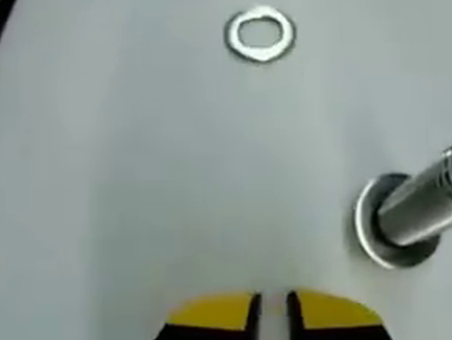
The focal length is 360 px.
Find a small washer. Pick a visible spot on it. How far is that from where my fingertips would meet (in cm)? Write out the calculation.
Where the fingertips would meet: pixel (270, 298), depth: about 12.5 cm
Small washer: pixel (260, 12), depth: about 18.0 cm
Ahead = object depth - fingertip depth = 18.0 - 12.5 = 5.5 cm
Right of the fingertips: about -0.4 cm
Down from the fingertips: about -12.7 cm
Straight-line distance = sqrt(ahead^2 + right^2 + down^2) = sqrt(5.5^2 + (-0.4)^2 + (-12.7)^2) = 13.8 cm
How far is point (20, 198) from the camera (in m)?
0.137
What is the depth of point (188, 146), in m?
0.148
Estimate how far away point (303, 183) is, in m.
0.141
